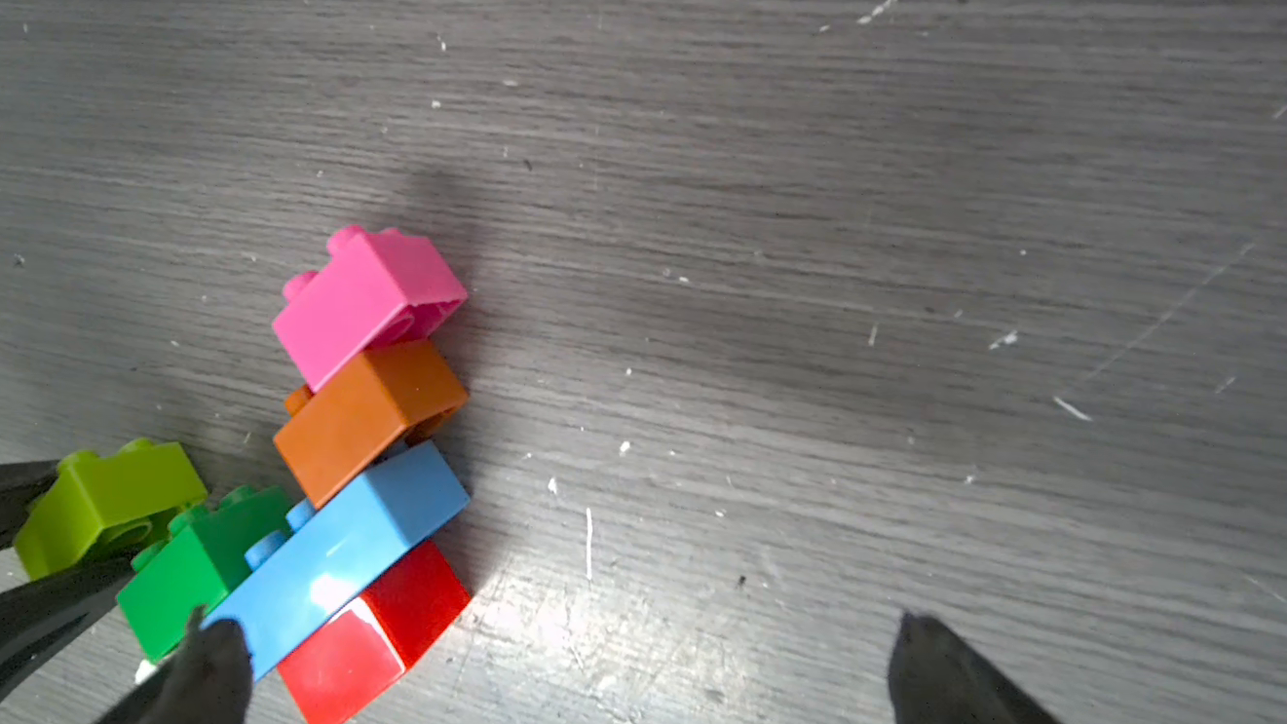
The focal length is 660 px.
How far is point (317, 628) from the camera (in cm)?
14.8
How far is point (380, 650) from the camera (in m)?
0.15
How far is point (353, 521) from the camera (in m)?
0.14
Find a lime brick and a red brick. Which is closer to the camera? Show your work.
Lime brick: pixel (109, 503), depth ≈ 17.0 cm
Red brick: pixel (377, 638), depth ≈ 14.6 cm
Depths: 14.6 < 17.0
Answer: red brick
